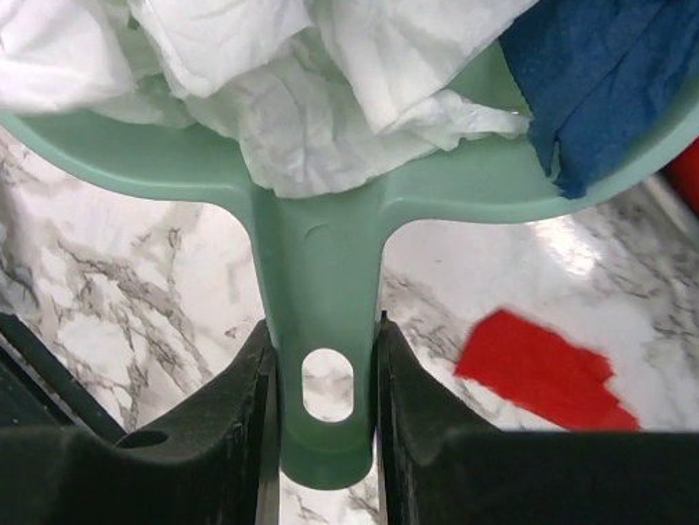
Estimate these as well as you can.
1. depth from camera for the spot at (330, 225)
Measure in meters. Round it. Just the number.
0.11
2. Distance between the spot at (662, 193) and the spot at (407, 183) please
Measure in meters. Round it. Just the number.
0.18
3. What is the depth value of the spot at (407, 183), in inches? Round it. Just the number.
4
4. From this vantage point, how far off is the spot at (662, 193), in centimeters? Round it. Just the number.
23
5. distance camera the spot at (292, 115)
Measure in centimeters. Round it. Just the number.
11
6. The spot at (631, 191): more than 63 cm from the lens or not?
nope
